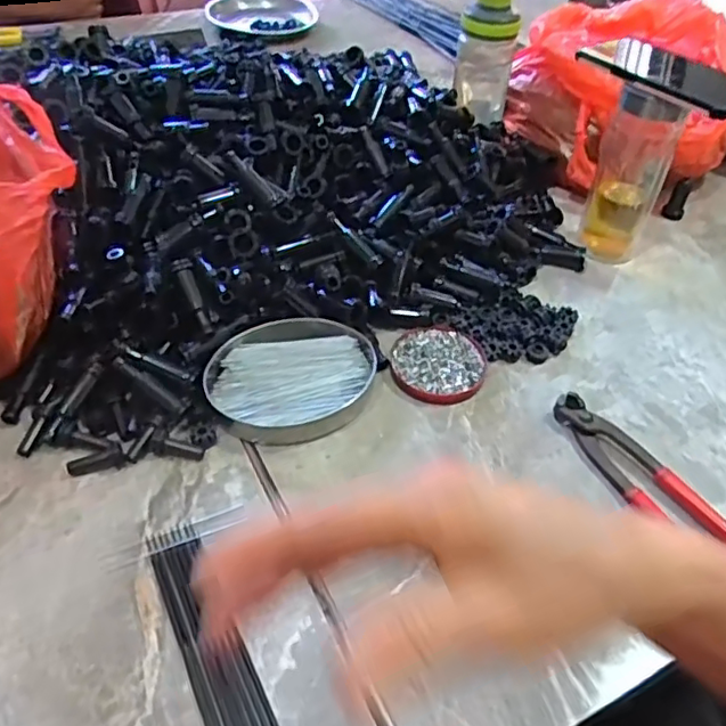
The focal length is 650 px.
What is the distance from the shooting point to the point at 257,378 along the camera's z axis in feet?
1.709

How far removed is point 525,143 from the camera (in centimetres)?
76.4

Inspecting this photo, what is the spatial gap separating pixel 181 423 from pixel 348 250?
0.222 metres

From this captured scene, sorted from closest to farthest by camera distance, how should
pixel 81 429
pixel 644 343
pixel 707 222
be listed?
pixel 81 429 < pixel 644 343 < pixel 707 222

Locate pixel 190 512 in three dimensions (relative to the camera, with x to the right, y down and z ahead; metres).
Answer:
(-0.119, 0.103, 0.452)

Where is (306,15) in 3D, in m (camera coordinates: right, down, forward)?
(-0.095, -0.579, 1.078)

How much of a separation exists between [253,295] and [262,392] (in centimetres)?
9.2

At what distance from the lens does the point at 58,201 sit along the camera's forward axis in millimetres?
561

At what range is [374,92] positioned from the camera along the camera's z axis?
2.338 ft

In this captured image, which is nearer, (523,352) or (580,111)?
(523,352)

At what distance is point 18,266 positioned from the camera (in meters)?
0.459

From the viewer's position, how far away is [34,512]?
0.444 metres

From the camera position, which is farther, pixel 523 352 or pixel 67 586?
pixel 523 352

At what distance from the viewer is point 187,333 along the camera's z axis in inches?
20.61

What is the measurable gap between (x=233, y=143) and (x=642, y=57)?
39.5cm

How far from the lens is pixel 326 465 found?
19.11 inches

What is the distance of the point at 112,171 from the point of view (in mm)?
585

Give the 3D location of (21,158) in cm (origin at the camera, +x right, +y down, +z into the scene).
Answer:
(-25.6, -15.3, 49.0)

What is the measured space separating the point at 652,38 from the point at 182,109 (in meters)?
0.600

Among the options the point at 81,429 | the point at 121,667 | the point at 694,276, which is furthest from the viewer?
the point at 694,276

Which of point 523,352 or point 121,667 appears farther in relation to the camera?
point 523,352

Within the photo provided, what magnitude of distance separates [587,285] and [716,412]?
176 millimetres

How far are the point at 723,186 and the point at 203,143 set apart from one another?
0.620 meters
